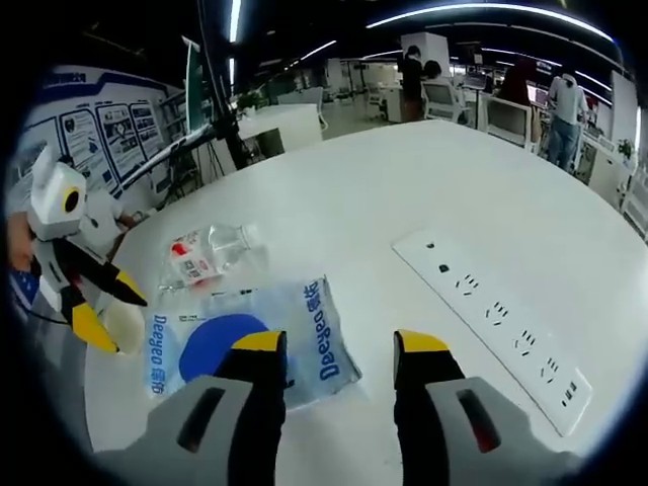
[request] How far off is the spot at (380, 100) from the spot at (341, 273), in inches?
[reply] About 180.0 inches.
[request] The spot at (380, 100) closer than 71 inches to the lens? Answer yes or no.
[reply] No.
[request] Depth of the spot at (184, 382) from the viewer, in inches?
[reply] Roughly 4.9 inches.
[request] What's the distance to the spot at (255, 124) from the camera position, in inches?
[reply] Around 61.6 inches.
